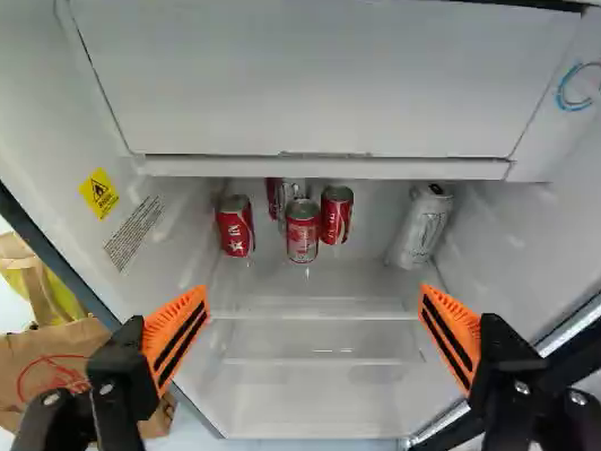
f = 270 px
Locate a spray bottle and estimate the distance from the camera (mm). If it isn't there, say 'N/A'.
N/A
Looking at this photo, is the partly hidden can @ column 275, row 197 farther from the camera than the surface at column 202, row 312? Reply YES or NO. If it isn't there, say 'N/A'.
YES
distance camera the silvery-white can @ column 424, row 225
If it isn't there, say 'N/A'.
roughly 397 millimetres
